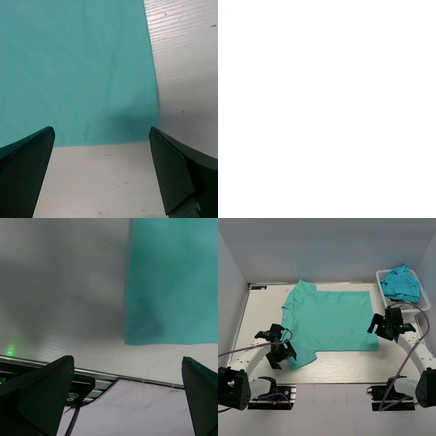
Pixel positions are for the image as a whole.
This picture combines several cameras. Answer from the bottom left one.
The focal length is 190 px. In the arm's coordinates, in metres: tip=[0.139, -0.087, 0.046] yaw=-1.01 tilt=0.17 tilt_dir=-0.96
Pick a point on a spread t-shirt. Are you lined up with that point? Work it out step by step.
Spread t-shirt: at (206, 277)
Where the gripper would land: (121, 327)
Offset right in the image ≈ 0.065 m
Offset up in the image ≈ 0.044 m
Image right, in the arm's axes = (cos(yaw), sin(yaw)) = (cos(-1.01), sin(-1.01)) = (0.532, -0.847)
Image up, in the arm's axes = (-sin(yaw), cos(yaw)) = (0.847, 0.532)
Move = offset right * image right + offset up * image up = 0.065 * (0.532, -0.847) + 0.044 * (0.847, 0.532) = (0.072, -0.032) m
New position = tip + move = (0.139, -0.087) + (0.072, -0.032) = (0.211, -0.119) m
Length of the move = sqrt(0.072^2 + (-0.032)^2) = 0.079 m
Lined up (within 0.02 m)? 0.079 >= 0.02, so no
